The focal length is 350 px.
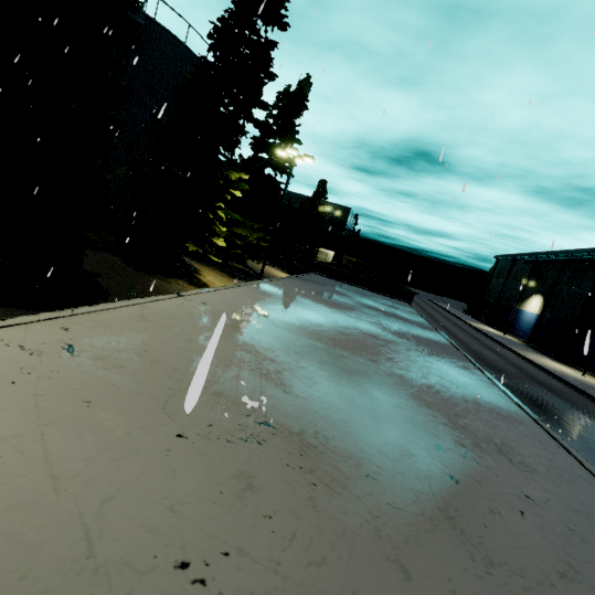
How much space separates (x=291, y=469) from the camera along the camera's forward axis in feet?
3.10

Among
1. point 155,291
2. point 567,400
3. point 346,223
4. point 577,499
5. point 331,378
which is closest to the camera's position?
point 577,499

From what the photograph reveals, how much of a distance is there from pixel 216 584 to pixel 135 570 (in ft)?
0.45

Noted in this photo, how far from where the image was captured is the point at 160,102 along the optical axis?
66.2ft

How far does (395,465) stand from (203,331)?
1.14 m

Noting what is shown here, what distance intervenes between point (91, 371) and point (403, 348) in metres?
2.49

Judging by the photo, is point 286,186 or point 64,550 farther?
point 286,186

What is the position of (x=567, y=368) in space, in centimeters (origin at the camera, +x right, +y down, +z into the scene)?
(3272, 869, 4425)

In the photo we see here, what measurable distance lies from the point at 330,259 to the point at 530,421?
69034mm

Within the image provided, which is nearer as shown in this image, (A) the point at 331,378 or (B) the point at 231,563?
(B) the point at 231,563

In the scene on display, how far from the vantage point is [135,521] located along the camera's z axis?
0.64 m

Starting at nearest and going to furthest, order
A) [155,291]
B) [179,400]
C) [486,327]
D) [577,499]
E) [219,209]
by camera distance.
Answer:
1. [179,400]
2. [577,499]
3. [155,291]
4. [219,209]
5. [486,327]

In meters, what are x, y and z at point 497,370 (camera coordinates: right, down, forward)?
(15.78, 5.85, 28.65)

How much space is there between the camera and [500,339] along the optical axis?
52.4 m

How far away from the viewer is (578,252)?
53795mm

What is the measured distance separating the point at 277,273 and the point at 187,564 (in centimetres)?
4406

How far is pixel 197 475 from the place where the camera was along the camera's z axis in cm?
81

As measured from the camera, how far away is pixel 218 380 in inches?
52.6

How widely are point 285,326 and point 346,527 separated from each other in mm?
1759

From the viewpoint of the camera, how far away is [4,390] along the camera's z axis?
89cm

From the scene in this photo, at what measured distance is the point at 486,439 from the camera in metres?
1.59

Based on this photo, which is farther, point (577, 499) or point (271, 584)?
point (577, 499)

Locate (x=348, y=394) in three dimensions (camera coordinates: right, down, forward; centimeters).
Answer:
(23, 45, 161)
